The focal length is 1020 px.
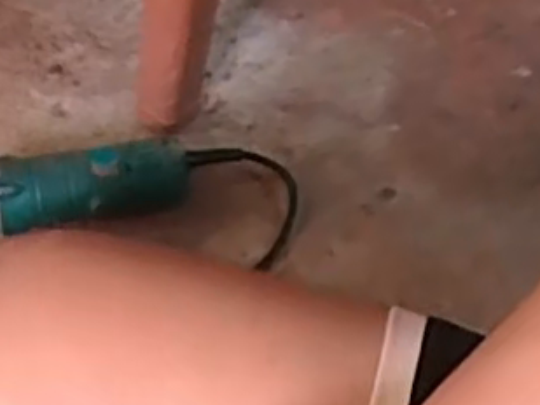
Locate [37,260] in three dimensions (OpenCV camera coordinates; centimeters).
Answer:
(-11.1, 2.8, 47.8)

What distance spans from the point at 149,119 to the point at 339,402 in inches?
14.59

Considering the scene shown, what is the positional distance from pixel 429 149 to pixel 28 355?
0.450 meters

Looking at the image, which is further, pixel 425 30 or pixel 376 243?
pixel 425 30

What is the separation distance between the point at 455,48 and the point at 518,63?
53mm

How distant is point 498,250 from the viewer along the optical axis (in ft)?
2.466

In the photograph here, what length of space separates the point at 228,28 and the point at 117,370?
474 millimetres

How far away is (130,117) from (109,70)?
56 millimetres

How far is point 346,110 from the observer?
0.830 meters

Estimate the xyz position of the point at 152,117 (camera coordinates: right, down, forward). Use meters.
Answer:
(-0.088, -0.064, 0.761)

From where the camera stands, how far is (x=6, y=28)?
2.675ft

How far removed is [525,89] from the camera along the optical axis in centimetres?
88.0

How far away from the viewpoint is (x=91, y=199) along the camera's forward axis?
2.246ft

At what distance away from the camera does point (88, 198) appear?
26.94 inches

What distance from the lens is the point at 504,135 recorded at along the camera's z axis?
84.6 centimetres

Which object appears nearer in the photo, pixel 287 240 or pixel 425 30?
pixel 287 240

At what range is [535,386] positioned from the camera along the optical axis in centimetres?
37.5

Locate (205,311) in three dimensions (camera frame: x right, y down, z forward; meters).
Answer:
(-0.030, 0.050, 0.464)

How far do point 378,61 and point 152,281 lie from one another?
0.439m

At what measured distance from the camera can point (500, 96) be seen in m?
0.875

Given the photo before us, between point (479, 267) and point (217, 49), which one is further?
point (217, 49)
